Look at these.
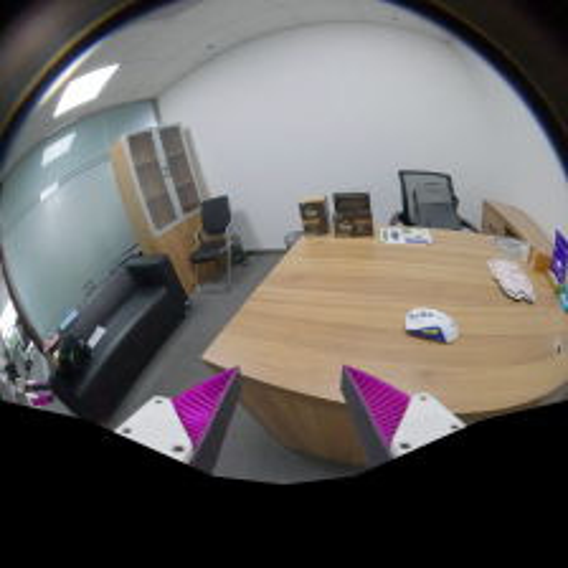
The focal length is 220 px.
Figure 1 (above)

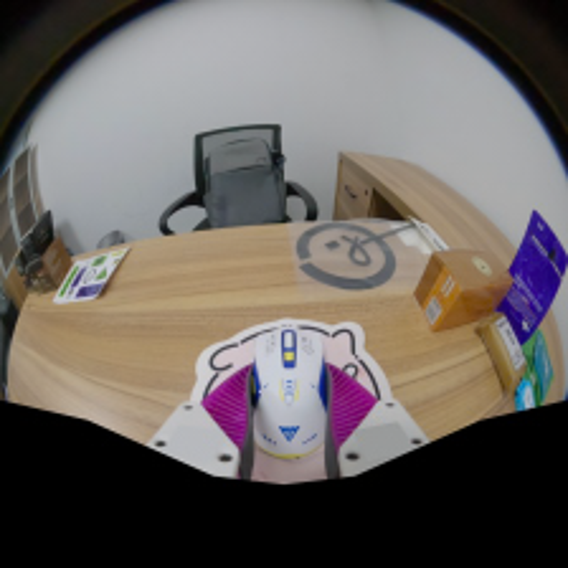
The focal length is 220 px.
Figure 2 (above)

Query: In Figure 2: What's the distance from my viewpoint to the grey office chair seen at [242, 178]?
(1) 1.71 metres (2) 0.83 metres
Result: (2)
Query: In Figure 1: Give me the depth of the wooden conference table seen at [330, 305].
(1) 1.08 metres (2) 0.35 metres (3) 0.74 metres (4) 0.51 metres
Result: (4)
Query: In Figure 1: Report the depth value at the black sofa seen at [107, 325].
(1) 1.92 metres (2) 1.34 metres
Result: (2)
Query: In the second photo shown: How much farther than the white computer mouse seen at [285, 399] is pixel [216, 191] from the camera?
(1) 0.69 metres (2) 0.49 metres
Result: (1)
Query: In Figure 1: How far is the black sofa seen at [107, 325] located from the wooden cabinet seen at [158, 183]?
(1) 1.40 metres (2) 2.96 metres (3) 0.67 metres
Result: (1)
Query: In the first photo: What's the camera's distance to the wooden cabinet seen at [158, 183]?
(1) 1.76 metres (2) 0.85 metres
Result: (1)
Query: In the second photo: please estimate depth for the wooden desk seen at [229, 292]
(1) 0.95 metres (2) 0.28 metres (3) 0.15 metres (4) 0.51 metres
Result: (2)
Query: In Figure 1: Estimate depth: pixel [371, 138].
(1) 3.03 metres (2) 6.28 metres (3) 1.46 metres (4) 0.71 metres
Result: (3)
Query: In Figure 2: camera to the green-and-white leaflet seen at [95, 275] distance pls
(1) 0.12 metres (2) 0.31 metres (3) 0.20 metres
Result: (2)
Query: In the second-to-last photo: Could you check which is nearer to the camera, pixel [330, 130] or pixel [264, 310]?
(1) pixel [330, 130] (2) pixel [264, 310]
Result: (2)
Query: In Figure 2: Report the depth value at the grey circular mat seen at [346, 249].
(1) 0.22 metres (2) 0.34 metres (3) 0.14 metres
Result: (2)
